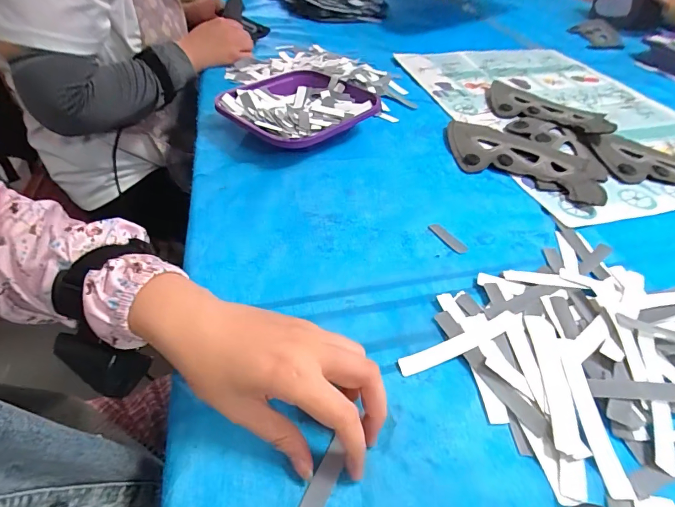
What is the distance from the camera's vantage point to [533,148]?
490mm

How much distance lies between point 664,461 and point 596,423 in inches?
1.57

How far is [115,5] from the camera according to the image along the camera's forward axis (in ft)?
1.767

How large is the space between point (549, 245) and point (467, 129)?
226 millimetres

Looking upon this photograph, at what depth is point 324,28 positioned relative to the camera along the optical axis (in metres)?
0.871

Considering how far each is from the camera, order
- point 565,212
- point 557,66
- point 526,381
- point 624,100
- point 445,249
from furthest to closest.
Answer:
1. point 557,66
2. point 624,100
3. point 565,212
4. point 445,249
5. point 526,381

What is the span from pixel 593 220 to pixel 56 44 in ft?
2.250

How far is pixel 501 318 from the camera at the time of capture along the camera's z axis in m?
0.298

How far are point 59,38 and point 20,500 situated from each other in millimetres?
521

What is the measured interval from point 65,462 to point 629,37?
126.1 centimetres

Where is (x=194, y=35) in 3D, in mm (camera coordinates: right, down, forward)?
(-270, -410, 688)

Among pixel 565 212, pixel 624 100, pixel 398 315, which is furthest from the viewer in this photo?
pixel 624 100

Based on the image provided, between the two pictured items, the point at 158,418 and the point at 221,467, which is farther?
the point at 158,418

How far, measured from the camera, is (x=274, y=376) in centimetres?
20.5

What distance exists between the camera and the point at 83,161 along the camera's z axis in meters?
0.678

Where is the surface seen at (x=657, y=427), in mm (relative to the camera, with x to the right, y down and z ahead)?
(215, 117, 245)

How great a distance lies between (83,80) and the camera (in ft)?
1.671

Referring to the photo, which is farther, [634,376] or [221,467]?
[634,376]

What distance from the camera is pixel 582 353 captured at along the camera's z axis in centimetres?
27.8

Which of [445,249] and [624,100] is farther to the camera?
[624,100]

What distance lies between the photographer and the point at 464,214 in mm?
400

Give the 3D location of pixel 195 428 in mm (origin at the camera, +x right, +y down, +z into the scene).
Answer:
(-94, 117, 243)

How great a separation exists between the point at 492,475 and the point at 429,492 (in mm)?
42
